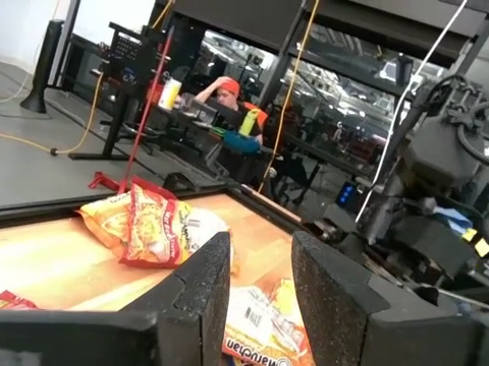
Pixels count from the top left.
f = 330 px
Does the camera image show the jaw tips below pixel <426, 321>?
no
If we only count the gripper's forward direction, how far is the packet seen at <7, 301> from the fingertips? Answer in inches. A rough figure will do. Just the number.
5
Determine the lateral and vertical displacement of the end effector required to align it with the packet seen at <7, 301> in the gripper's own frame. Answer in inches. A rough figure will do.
left: 8 and down: 5
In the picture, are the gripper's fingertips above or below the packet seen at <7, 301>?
above
